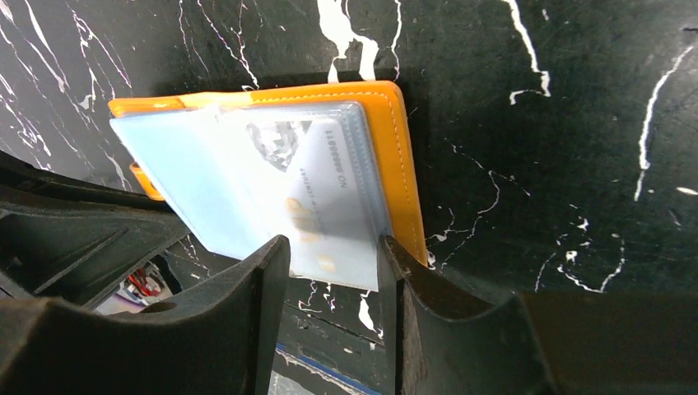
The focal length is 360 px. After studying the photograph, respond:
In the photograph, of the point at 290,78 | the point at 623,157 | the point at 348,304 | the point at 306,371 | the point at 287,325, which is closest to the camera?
the point at 623,157

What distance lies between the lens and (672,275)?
4.16 inches

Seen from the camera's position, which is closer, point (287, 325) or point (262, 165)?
point (262, 165)

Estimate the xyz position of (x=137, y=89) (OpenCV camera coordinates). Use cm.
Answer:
(-11.1, -5.8, 18.5)

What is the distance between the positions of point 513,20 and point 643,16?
0.026 meters

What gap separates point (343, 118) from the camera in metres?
0.115

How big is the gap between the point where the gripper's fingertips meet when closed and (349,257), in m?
0.018

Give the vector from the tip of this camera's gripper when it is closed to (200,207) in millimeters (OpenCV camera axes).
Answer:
(-71, -14, 39)

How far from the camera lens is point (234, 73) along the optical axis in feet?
0.477

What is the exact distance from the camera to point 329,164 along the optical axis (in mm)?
131

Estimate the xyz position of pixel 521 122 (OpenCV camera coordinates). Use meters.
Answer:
(0.049, -0.023, 0.102)

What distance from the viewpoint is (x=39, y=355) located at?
32 millimetres

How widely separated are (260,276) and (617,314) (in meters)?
0.085

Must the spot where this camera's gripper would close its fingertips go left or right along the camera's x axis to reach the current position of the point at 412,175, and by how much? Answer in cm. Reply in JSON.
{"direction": "right", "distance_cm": 3.0}

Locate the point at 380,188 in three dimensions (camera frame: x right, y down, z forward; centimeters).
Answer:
(1.1, -0.5, 13.2)

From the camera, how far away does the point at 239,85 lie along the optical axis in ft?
0.484

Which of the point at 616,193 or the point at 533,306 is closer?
the point at 533,306

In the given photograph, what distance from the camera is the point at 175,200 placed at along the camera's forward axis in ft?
0.633

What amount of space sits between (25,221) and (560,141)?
223mm

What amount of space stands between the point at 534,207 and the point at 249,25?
11.7 cm

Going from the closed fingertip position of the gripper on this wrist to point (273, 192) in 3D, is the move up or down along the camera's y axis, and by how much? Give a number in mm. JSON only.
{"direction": "up", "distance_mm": 21}

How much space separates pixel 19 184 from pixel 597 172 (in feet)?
0.814

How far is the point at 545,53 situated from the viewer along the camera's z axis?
90mm

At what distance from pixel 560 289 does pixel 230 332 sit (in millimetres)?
114

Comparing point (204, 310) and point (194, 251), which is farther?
point (194, 251)

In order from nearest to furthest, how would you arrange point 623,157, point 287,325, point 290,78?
1. point 623,157
2. point 290,78
3. point 287,325

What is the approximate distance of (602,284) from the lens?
0.388 ft
